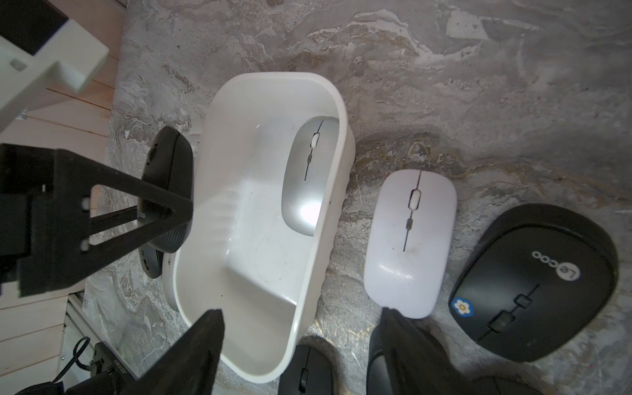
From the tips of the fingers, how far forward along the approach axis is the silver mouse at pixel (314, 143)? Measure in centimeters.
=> Approximately 15.2 centimeters
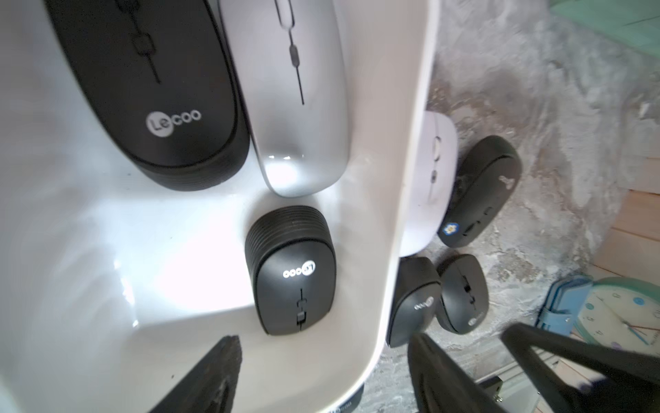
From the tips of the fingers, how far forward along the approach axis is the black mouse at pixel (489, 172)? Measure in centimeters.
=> Approximately 11.6 centimeters
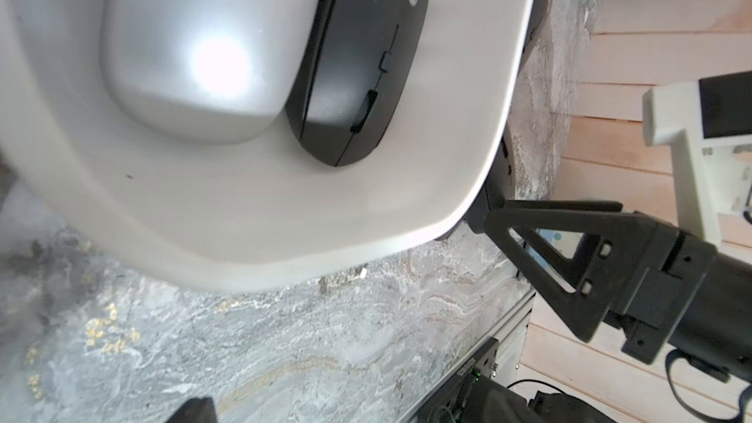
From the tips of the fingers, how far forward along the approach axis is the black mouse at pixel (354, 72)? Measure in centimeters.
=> Approximately 7.3 centimeters
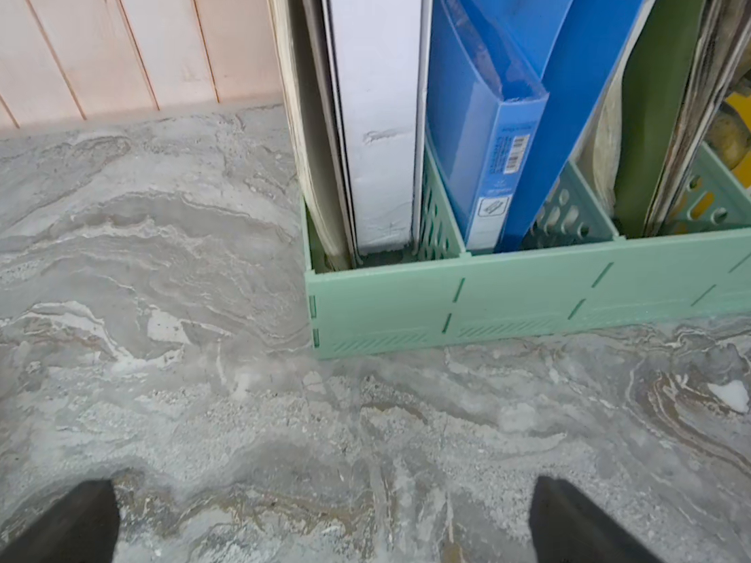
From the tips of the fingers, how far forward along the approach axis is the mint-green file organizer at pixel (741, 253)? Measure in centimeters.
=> Approximately 15.9 centimeters
